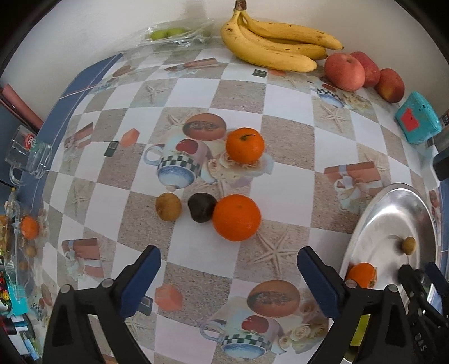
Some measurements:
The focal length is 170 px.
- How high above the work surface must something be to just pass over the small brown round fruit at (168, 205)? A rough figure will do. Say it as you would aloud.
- Two centimetres
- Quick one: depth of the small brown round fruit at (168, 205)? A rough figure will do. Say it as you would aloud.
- Fifteen centimetres
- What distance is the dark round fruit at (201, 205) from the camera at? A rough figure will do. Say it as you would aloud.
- Fifteen centimetres
